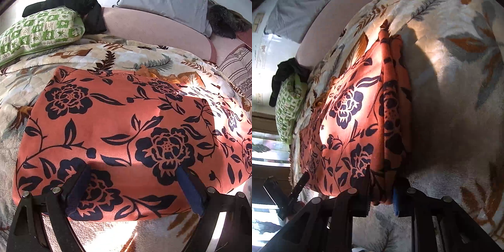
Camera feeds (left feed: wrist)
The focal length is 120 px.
### How far away from the viewer does the pink cushion at (156, 33) sit in mm? Roughly is fine.
418 mm

### Tell me the distance from the viewpoint to the spot at pixel (93, 80). (in mm) Roughly is fine.
188 mm

### Which is nearer to us in this shot, the spot at pixel (93, 122) or the spot at pixel (42, 80)?
the spot at pixel (93, 122)

### Guess how far the spot at pixel (47, 72) is from the lens. (in mm) Roughly is fine.
235 mm

